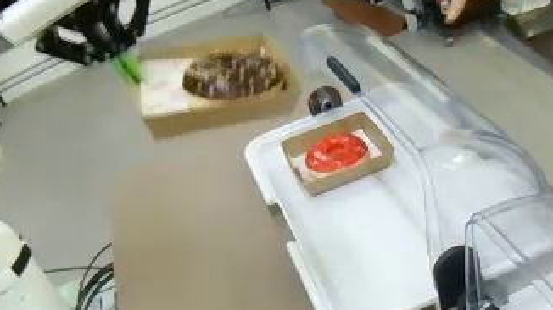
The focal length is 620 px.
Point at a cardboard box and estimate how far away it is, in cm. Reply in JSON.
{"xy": [172, 110], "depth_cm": 51.4}
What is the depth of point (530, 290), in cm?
63.9
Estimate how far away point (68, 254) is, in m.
2.25
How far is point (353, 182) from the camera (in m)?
0.87
